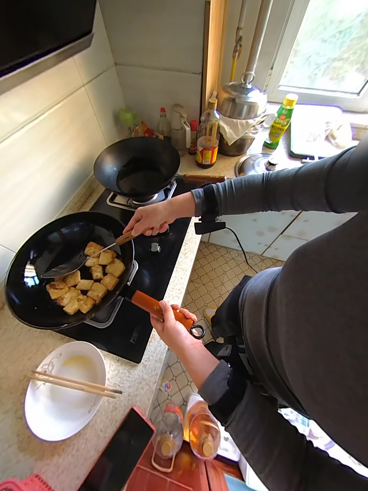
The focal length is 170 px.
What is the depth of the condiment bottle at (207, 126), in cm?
78.0
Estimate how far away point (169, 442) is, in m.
0.768
